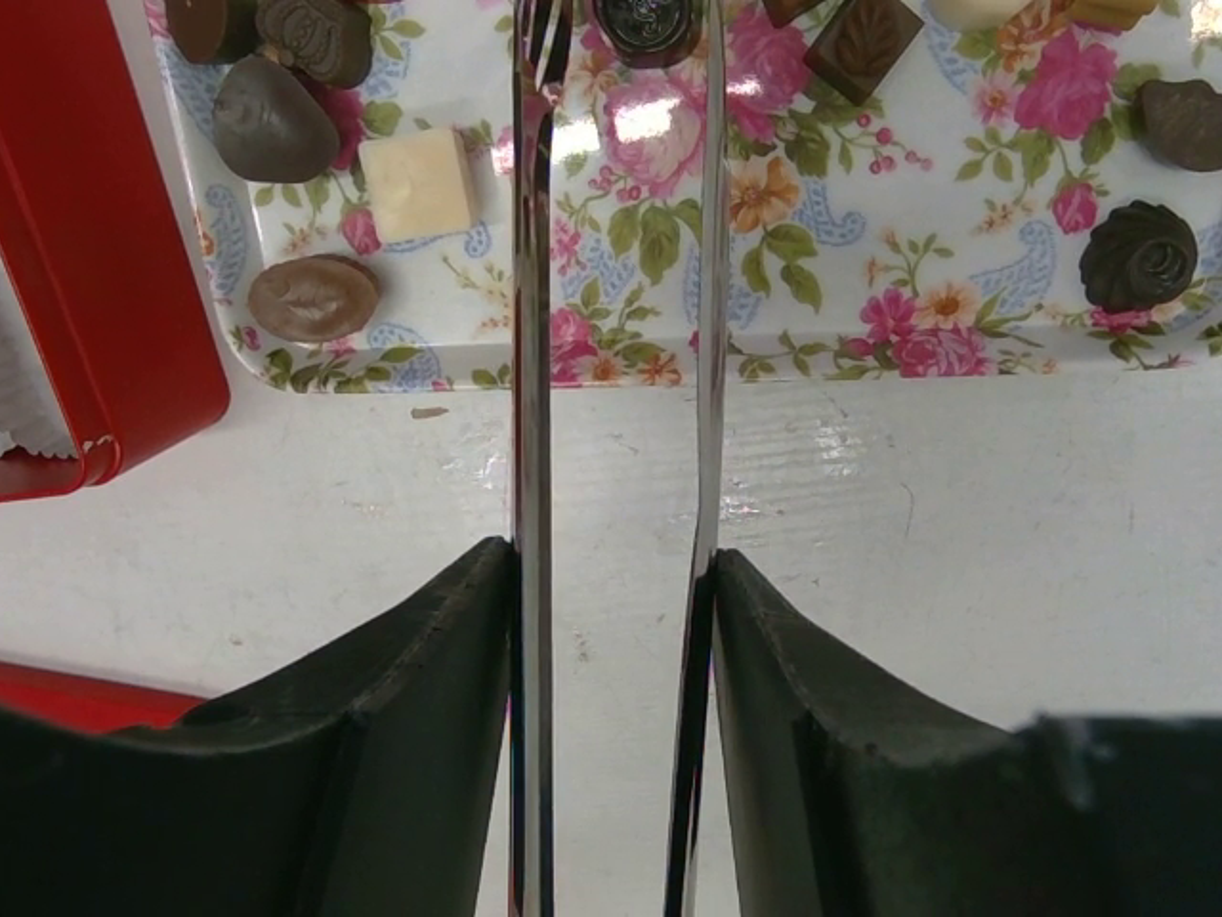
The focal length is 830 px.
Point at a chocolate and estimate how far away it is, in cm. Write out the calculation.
Location: (1200, 138)
Endpoints: (1199, 81), (1199, 170)
Apparent size = 170 - 81 = 89 px
Real size ≈ 2.2 cm
Distance from the camera = focal length × real size / apparent size = 830 × 2.2 / 89 = 20.5 cm
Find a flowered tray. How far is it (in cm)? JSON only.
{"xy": [917, 205], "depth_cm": 22.9}
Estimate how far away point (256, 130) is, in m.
0.218
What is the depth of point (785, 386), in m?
0.254
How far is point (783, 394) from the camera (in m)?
0.255
